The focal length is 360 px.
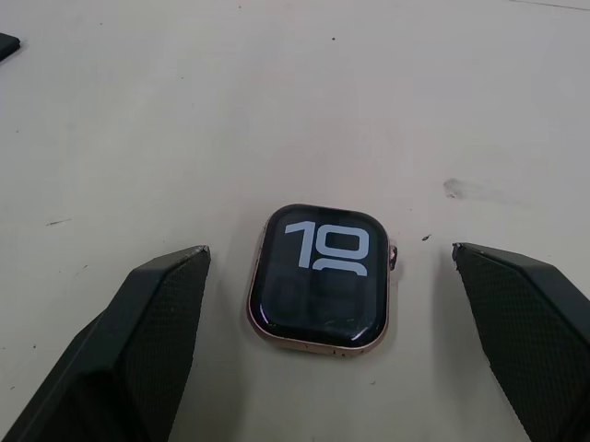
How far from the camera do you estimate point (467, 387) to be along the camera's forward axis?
0.293 feet

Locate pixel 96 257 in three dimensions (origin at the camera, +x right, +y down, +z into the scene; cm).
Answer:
(-5.7, 1.1, 10.6)

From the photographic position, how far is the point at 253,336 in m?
0.094

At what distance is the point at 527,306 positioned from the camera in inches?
2.73

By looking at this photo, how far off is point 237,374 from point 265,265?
0.028m

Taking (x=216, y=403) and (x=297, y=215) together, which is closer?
(x=216, y=403)

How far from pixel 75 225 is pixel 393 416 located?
0.343 ft

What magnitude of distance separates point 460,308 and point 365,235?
33 millimetres

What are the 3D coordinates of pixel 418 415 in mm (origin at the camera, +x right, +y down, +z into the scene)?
(30, 47, 85)

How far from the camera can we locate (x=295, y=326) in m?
0.088

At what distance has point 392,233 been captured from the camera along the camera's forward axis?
4.44 inches

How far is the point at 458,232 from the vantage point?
114mm

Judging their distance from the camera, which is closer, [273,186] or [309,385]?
[309,385]

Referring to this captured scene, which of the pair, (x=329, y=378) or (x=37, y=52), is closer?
(x=329, y=378)

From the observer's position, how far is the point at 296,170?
0.123 m

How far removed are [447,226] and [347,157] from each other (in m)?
0.041

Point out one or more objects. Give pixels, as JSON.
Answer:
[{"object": "counter", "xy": [277, 110]}]

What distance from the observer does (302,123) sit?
13.9cm
